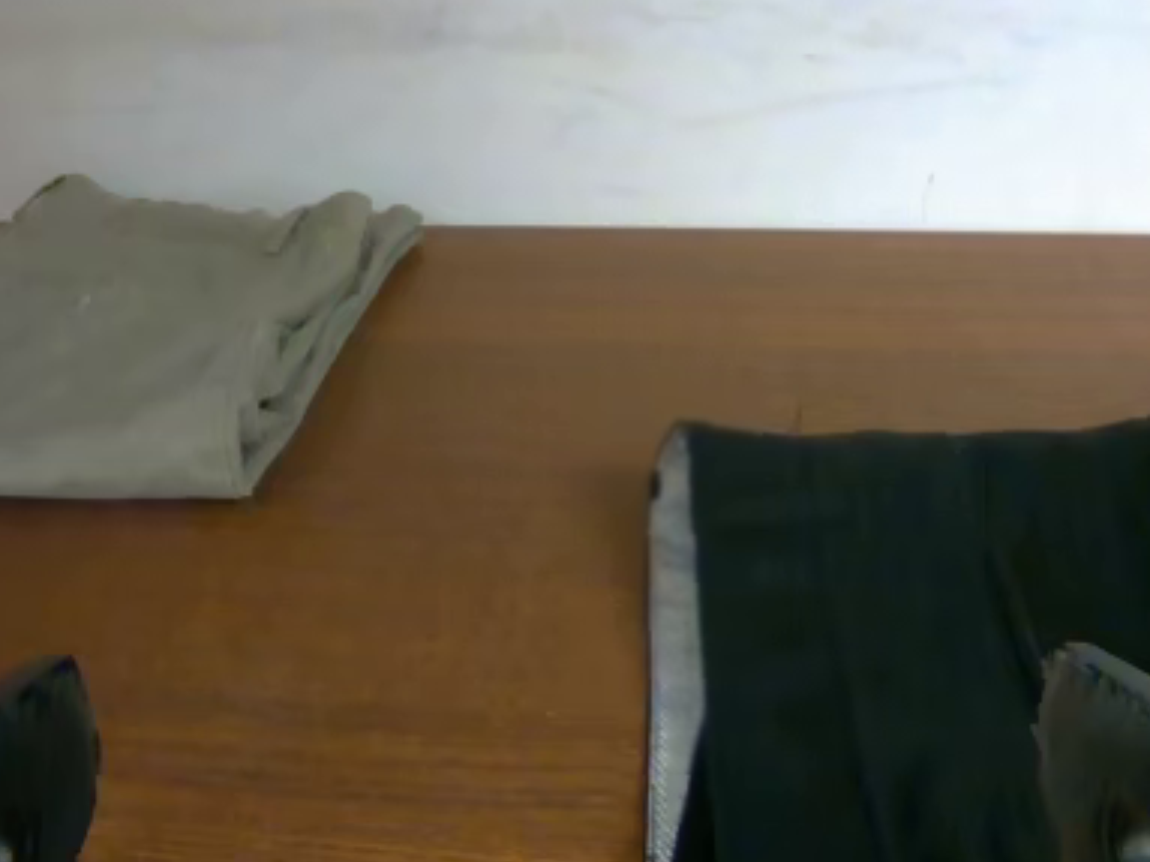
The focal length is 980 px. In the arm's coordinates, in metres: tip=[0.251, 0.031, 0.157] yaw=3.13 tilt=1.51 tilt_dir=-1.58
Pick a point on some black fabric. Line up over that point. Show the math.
Black fabric: pixel (1112, 563)
Spot straight below the gripper: below the picture
Error right in the picture ~ 0.189 m
Error up in the picture ~ 0.199 m
Picture right, in the arm's axes = (cos(yaw), sin(yaw)) = (cos(3.13), sin(3.13)) = (-1.000, 0.012)
Picture up, in the arm's axes = (-sin(yaw), cos(yaw)) = (-0.012, -1.000)
Move = error right * picture right + error up * picture up = 0.189 * (-1.000, 0.012) + 0.199 * (-0.012, -1.000) = (-0.191, -0.197) m
Goal = tip + move = (0.251, 0.031) + (-0.191, -0.197) = (0.060, -0.166) m
Length of the move = sqrt((-0.191)**2 + (-0.197)**2) = 0.274 m
Lined up before the move (within 0.02 m)? 0.274 >= 0.02, so no
